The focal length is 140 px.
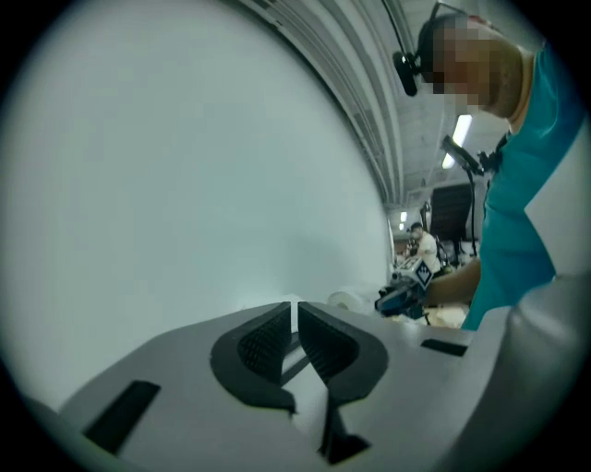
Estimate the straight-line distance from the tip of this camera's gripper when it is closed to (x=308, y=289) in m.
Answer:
0.254

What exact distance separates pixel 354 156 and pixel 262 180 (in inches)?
44.86

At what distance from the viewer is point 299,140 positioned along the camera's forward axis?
1.340 feet

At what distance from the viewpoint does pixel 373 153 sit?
1551 millimetres

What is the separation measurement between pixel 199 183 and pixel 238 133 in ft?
0.474

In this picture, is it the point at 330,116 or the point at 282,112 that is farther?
the point at 330,116

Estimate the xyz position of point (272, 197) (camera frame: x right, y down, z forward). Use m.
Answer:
(-0.052, -0.080, 0.290)

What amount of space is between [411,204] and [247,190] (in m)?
4.452

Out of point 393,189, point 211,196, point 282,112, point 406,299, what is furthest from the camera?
point 393,189

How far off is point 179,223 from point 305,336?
0.191 meters

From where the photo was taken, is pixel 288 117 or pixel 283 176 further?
pixel 288 117

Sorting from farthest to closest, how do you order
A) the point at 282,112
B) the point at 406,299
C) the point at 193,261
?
the point at 282,112 > the point at 406,299 > the point at 193,261

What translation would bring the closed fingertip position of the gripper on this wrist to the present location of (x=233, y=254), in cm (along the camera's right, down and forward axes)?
(-10.8, -2.2, 9.6)

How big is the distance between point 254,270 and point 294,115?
51.8 cm

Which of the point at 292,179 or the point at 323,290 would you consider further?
the point at 323,290

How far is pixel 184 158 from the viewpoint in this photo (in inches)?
6.07

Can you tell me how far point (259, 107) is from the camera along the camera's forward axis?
0.914 feet

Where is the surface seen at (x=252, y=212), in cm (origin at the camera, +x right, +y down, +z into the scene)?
(-8.1, -4.1, 24.5)

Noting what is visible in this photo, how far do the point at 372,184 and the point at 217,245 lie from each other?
82.77 inches

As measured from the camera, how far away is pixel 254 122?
265mm

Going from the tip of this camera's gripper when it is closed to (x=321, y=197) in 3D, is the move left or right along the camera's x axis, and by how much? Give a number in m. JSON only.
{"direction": "right", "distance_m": 0.078}

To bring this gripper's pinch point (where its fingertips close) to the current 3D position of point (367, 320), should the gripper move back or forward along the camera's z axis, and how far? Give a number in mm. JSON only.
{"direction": "back", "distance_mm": 40}

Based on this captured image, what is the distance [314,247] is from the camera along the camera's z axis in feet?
1.290

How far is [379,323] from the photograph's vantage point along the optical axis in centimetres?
6.5

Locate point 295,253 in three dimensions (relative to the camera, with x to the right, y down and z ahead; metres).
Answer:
(-0.003, 0.045, 0.327)

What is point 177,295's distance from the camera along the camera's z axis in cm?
13.3

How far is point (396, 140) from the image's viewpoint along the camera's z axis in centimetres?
119.3
